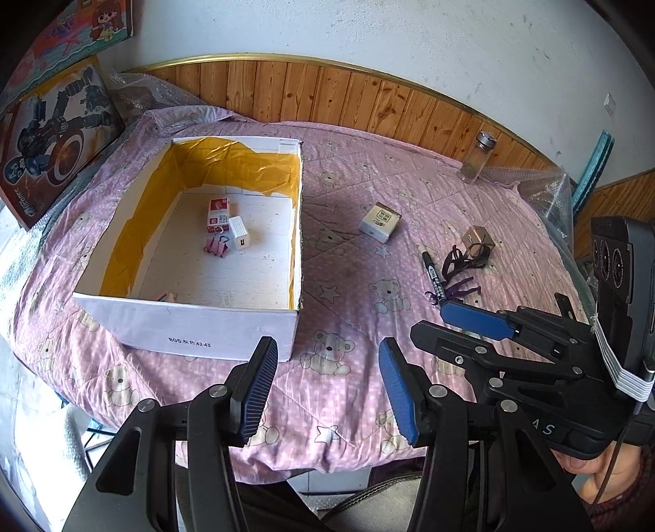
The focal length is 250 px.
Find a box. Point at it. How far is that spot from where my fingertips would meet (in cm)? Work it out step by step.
Where the fingertips would meet: pixel (327, 342), depth ≈ 13.1 cm
Box: pixel (378, 224), depth ≈ 41.7 cm
Forward = object depth - fingertip depth = 41.7 - 13.1 = 28.6 cm
Right of the fingertips ≈ 8.8 cm
Down from the fingertips ≈ -12.5 cm
Total distance = sqrt(forward^2 + right^2 + down^2) = sqrt(28.6^2 + 8.8^2 + (-12.5)^2) = 32.4 cm
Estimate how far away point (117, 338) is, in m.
0.221
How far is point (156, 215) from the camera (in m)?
0.322
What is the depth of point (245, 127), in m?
0.618
